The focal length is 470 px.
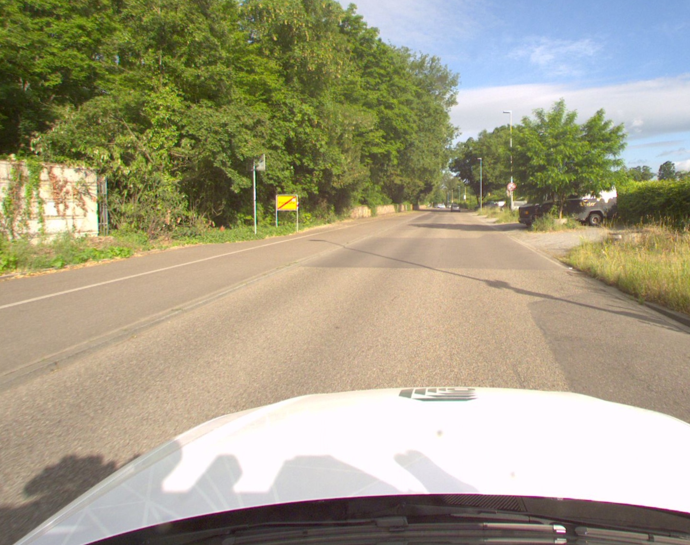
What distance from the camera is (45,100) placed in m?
29.8

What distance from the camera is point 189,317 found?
22.5ft

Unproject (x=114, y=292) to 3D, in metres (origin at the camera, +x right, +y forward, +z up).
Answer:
(-3.59, 8.43, -0.25)

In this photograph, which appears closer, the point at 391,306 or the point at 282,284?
the point at 391,306

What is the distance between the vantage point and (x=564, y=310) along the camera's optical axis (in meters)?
6.17

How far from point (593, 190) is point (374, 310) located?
18122 mm

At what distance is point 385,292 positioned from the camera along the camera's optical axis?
315 inches

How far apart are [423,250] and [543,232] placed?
8.85 metres

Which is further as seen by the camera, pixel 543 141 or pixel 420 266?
pixel 543 141

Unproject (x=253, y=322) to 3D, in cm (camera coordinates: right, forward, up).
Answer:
(-110, 642, -60)

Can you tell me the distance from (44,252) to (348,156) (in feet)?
56.5

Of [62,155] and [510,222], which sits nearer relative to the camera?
[62,155]

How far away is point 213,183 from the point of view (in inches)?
748

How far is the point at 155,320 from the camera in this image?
6520mm

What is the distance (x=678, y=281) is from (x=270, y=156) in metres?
16.7

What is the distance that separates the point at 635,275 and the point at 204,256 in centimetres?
989

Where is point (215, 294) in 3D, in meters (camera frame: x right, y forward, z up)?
(-1.94, 7.92, -0.31)

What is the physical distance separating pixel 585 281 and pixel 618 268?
0.65m

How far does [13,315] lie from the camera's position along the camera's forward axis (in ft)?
22.8

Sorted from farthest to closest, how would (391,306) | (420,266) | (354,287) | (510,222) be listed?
(510,222) > (420,266) > (354,287) > (391,306)

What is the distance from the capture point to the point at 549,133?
19.6 m

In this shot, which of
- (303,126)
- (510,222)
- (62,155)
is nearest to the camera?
(62,155)

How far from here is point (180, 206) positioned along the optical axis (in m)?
17.3
